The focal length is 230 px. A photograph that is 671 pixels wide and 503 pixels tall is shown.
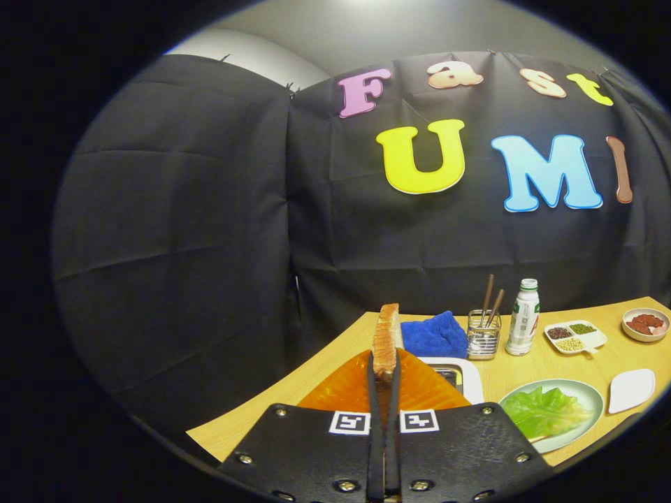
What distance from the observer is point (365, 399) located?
3.12 inches

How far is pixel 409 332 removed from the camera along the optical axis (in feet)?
1.53

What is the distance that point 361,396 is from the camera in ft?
0.27

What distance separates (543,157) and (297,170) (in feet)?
3.07

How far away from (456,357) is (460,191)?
0.54m

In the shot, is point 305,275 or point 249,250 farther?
point 305,275

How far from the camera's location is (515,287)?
20.76 inches

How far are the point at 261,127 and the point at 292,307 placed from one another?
2.986 ft

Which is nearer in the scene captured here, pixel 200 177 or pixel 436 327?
pixel 436 327

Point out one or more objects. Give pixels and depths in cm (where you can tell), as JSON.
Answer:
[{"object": "blue cloth", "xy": [434, 334], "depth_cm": 44.8}, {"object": "pale green plate", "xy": [589, 395]}, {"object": "leafy greens", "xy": [544, 413]}, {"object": "small bowl", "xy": [645, 323]}, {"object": "white tray", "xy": [632, 389]}, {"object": "white bottle", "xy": [523, 318], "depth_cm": 32.3}]

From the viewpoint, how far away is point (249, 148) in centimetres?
79.4

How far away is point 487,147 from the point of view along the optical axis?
1.739 ft

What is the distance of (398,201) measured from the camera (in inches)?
28.03

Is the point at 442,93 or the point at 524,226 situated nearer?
the point at 524,226

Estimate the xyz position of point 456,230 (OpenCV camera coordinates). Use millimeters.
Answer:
(360, -76, 621)

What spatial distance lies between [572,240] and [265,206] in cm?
109.9

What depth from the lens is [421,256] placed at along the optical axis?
687 millimetres

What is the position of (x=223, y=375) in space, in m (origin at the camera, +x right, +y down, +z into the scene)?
(-0.445, 0.495, 0.643)
